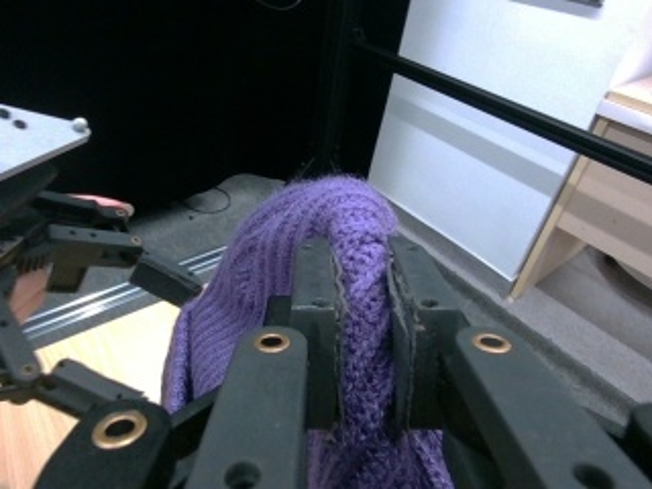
Operator: How much distance lies between the spot at column 377, row 27 and the spot at column 640, row 316, point to point in m? Digits only.
Robot: 1.28
Operator: Where along the depth axis is the spot at column 145, row 282, counting from the camera in m? Digits only.
Robot: 0.25
Operator: distance camera the spot at column 571, row 343
Report lengths in m. Digits only.
Robot: 1.37
Operator: Taking depth into account, what's the distance between the spot at column 459, row 64 and the spot at column 571, row 343 in m? Digits only.
Robot: 0.93
